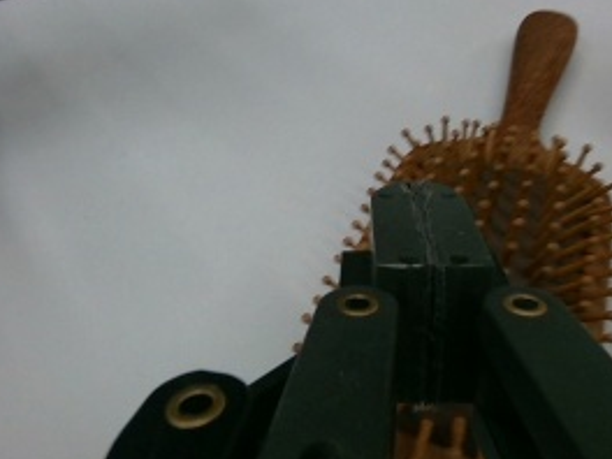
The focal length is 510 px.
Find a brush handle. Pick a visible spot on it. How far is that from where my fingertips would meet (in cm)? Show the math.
Where the fingertips would meet: at (409, 221), depth ≈ 11.2 cm
Brush handle: at (545, 31), depth ≈ 25.2 cm
Forward = object depth - fingertip depth = 25.2 - 11.2 = 14.0 cm
Right of the fingertips ≈ 8.0 cm
Down from the fingertips ≈ -8.7 cm
Straight-line distance = sqrt(forward^2 + right^2 + down^2) = sqrt(14.0^2 + 8.0^2 + (-8.7)^2) = 18.3 cm
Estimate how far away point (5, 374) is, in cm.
17.0
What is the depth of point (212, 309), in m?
0.181
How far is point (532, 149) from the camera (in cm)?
17.5
